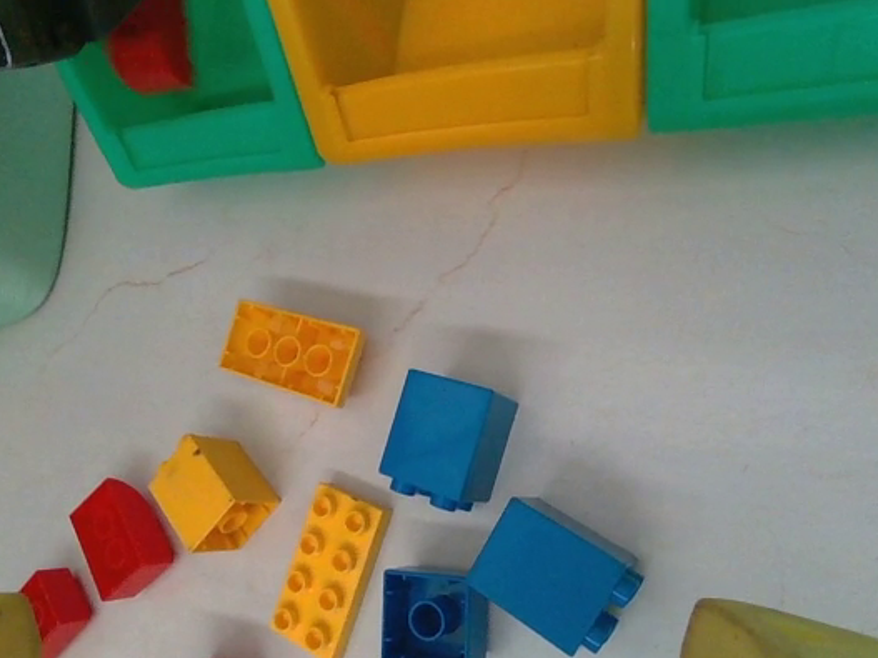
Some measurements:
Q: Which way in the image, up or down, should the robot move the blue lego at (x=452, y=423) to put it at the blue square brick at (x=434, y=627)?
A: down
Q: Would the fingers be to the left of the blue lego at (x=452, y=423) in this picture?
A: yes
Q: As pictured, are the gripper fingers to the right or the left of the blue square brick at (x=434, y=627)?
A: left
